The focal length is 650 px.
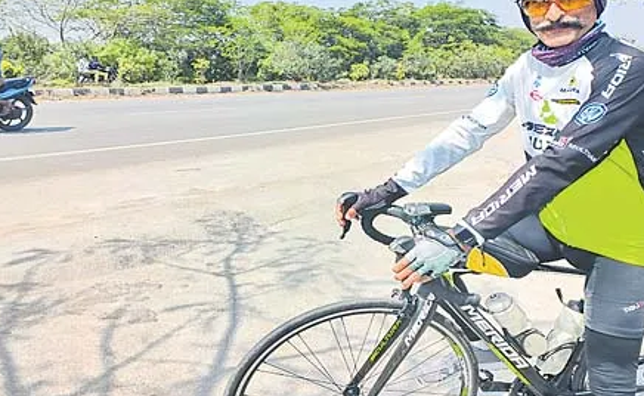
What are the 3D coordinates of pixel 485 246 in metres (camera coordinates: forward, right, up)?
(2.03, 0.52, -0.15)

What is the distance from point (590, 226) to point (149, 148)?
794 cm

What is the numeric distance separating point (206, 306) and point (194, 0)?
27.6 metres

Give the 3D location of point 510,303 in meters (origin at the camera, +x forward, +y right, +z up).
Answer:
(2.13, 0.62, -0.35)

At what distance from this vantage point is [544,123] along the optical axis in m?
1.99

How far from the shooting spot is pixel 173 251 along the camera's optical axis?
4.59 metres

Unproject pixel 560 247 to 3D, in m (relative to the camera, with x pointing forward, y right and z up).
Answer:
(2.08, 0.78, -0.16)

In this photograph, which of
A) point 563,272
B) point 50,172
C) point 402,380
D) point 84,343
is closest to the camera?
point 563,272

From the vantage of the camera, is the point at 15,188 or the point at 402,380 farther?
the point at 15,188

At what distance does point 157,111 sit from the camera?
582 inches

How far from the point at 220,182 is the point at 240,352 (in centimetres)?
394

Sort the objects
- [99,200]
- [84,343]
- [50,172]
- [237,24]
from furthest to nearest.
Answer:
[237,24]
[50,172]
[99,200]
[84,343]

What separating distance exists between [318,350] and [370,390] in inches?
9.9

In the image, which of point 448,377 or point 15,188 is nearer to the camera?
point 448,377

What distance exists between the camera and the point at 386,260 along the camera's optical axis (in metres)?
4.58

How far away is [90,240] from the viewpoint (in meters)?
4.80

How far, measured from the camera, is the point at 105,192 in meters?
6.33

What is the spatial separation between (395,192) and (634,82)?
2.64 feet

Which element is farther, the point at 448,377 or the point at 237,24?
the point at 237,24

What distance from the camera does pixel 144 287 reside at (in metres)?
3.94

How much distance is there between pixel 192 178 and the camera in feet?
23.4

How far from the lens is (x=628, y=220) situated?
6.07 ft

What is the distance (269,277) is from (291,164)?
4066 mm
